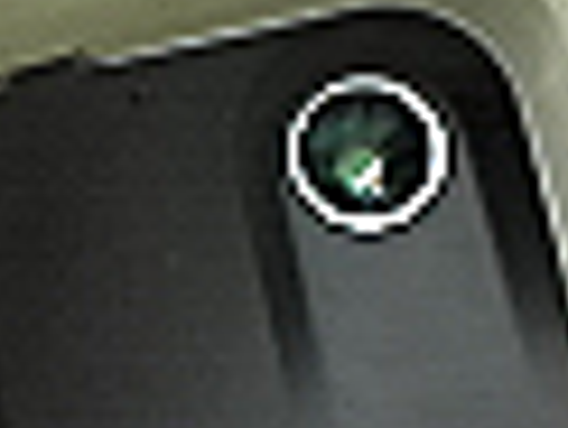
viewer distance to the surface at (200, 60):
12.4 inches
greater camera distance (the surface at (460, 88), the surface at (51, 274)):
The surface at (51, 274)
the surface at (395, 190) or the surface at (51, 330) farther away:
The surface at (51, 330)
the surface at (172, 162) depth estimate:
12.7 inches
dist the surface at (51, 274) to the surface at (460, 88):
7.0 inches
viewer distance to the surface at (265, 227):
12.3 inches
